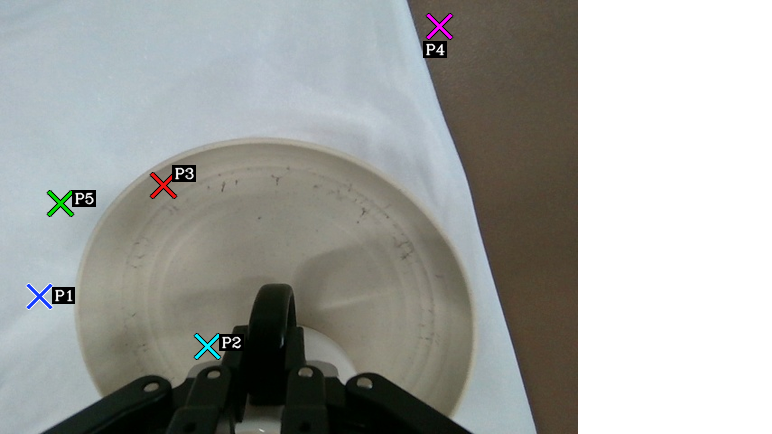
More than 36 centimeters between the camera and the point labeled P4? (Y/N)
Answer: N
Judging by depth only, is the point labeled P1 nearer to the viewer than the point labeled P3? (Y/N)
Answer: N
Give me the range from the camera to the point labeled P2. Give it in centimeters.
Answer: 23.0
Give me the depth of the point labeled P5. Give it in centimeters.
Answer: 22.1
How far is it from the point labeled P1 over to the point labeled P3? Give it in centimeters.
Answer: 13.4
